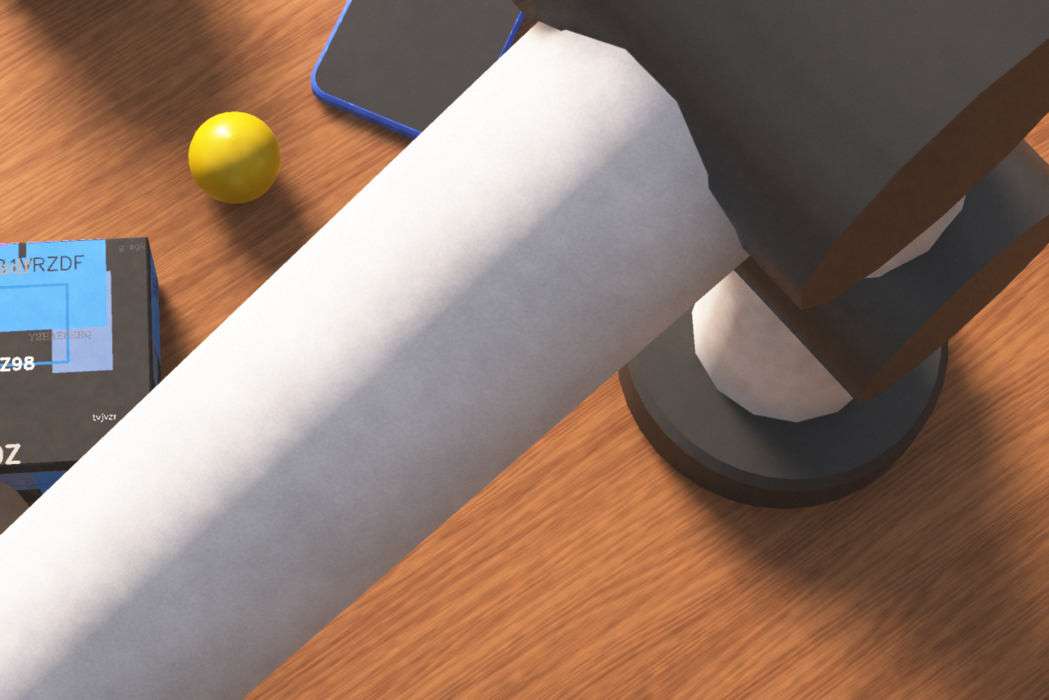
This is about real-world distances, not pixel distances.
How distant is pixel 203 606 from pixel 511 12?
0.496m

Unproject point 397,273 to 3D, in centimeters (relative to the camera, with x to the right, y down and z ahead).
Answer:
(-3.2, -1.9, 58.1)

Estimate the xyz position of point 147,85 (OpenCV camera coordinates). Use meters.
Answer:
(-0.169, -0.118, 1.035)

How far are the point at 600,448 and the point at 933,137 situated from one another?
487 millimetres

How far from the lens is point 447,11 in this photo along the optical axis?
104.8cm

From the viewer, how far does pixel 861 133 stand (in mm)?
522

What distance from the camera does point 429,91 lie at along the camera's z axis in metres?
1.034

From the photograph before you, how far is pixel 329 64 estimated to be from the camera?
103.5 centimetres

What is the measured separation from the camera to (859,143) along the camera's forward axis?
523 millimetres

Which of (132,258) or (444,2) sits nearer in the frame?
(132,258)

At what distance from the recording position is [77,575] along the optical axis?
621mm

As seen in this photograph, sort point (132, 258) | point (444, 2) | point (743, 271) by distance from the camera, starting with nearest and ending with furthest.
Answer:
point (743, 271)
point (132, 258)
point (444, 2)

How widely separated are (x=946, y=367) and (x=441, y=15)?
0.909 ft

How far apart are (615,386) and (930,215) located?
16.01 inches

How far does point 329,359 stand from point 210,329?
1.374ft

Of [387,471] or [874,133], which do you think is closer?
[874,133]

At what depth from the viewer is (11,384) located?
92.9cm

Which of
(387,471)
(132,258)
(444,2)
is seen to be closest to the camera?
(387,471)

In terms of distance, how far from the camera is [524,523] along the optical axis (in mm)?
978

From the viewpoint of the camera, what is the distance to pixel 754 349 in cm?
90.8

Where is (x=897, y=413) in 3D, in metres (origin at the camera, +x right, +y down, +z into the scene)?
(0.157, 0.027, 0.968)

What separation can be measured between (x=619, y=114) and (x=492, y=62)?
491 mm

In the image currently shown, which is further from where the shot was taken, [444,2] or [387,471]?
[444,2]
